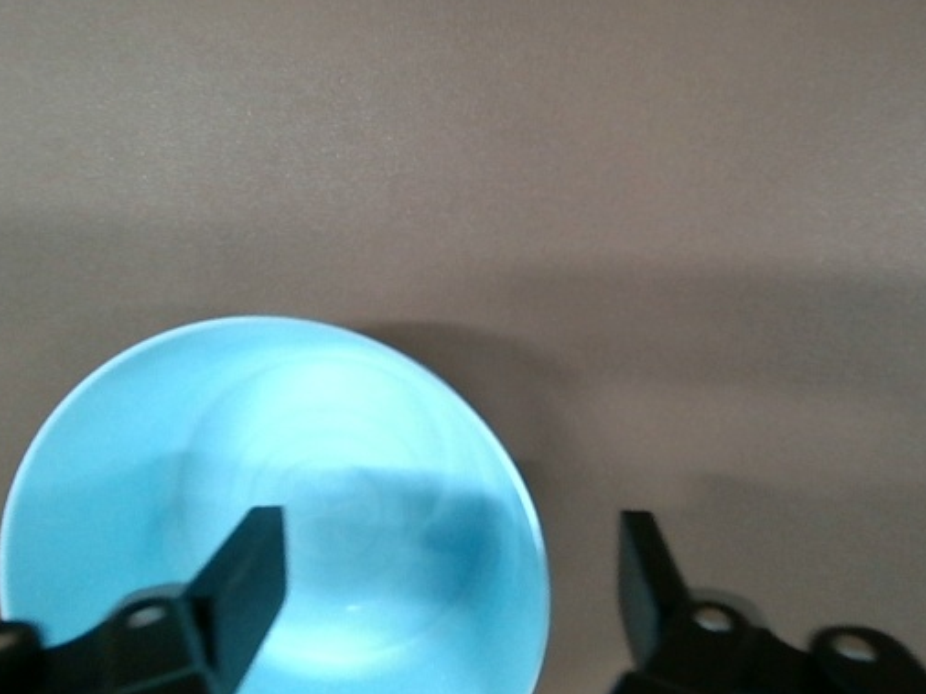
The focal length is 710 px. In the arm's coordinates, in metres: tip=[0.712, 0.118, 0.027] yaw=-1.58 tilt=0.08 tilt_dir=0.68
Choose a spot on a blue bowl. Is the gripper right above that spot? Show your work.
Blue bowl: pixel (416, 605)
Spot straight below the gripper: (468, 497)
Error right in the picture: about -0.015 m
Error up in the picture: about -0.031 m
Picture right, in the arm's axes = (cos(yaw), sin(yaw)) = (cos(-1.58), sin(-1.58)) = (-0.009, -1.000)
Picture up, in the arm's axes = (-sin(yaw), cos(yaw)) = (1.000, -0.009)
Move = error right * picture right + error up * picture up = -0.015 * (-0.009, -1.000) + (-0.031) * (1.000, -0.009) = (-0.031, 0.015) m
Target = tip + move = (0.712, 0.118) + (-0.031, 0.015) = (0.681, 0.133) m
Length of the move = sqrt((-0.031)^2 + 0.015^2) = 0.034 m
Lined up (within 0.02 m)? 0.034 >= 0.02, so no
